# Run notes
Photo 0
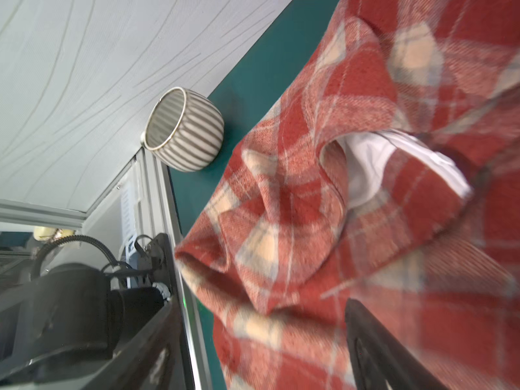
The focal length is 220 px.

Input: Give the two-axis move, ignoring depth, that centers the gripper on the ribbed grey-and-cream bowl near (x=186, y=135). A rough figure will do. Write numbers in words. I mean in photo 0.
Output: left: eighty-seven millimetres, up: twenty-six millimetres
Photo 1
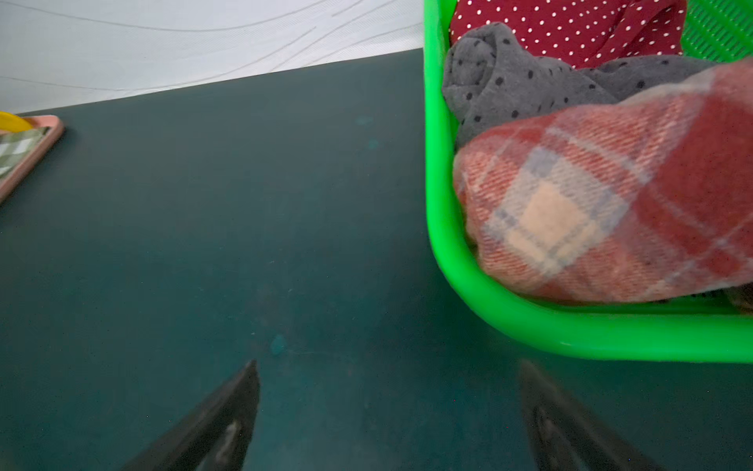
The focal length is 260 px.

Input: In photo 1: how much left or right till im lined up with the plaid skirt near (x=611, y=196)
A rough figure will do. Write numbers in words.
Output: right: ninety-seven millimetres
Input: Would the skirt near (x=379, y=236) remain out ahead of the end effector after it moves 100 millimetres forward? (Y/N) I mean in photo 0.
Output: N
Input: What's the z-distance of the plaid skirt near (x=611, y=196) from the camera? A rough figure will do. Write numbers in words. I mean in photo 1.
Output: one hundred eleven millimetres
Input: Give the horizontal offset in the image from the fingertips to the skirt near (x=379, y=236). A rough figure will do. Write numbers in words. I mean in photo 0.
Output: right: eighty-eight millimetres
